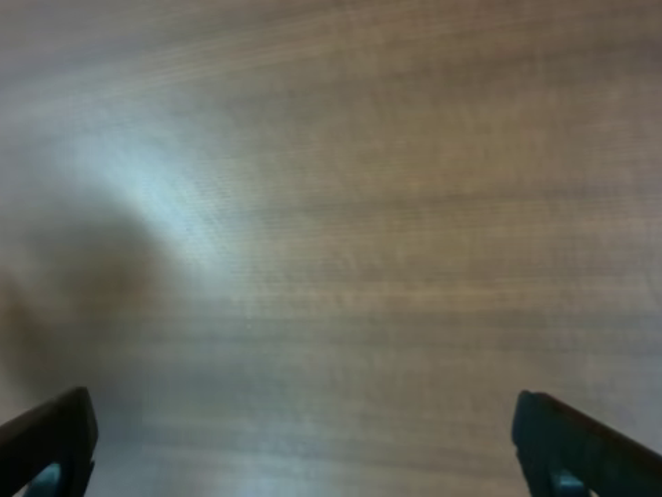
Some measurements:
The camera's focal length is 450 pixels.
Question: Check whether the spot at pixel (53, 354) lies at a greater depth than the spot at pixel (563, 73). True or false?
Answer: True.

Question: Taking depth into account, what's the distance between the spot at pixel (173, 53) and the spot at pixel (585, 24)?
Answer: Approximately 20.8cm.

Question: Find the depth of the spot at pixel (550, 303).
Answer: Approximately 21.0cm.

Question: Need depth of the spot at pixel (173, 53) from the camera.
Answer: Approximately 24.9cm.

